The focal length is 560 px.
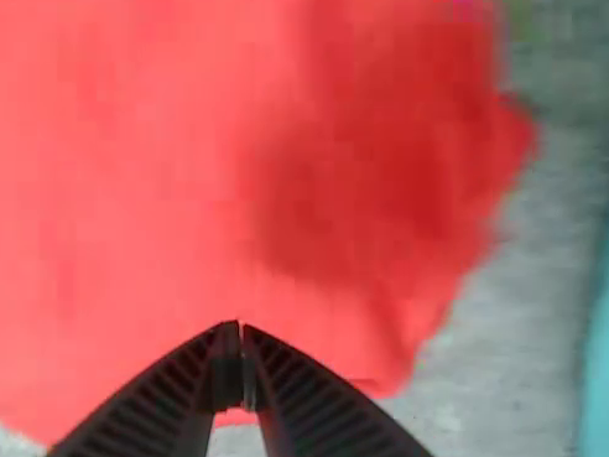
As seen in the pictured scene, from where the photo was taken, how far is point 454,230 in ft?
0.489

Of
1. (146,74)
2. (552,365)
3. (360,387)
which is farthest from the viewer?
(552,365)

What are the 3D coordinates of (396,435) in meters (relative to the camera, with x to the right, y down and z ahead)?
(0.015, 0.033, 0.091)

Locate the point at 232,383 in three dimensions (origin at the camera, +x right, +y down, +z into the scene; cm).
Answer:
(-1.5, 3.3, 11.7)

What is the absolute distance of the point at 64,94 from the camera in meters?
0.129

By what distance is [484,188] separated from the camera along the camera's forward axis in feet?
0.589

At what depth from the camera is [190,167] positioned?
135 millimetres

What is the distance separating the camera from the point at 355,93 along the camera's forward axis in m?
0.139

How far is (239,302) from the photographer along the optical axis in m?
0.145

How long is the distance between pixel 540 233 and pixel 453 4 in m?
0.101

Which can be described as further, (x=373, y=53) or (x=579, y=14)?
(x=579, y=14)

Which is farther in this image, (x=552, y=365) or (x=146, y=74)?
(x=552, y=365)

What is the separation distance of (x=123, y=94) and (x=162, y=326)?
0.060 m

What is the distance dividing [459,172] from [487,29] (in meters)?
0.038

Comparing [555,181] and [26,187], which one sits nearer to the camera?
[26,187]

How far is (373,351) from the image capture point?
148 mm

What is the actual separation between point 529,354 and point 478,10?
13.4 cm

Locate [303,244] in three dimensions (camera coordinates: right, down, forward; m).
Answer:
(0.000, 0.004, 0.139)

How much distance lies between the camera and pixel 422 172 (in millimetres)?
147

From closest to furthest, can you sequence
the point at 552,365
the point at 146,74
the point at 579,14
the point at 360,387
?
the point at 146,74, the point at 360,387, the point at 579,14, the point at 552,365

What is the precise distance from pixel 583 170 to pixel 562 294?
4.6cm

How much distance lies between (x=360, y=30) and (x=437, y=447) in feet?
0.559

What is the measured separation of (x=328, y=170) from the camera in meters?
0.137
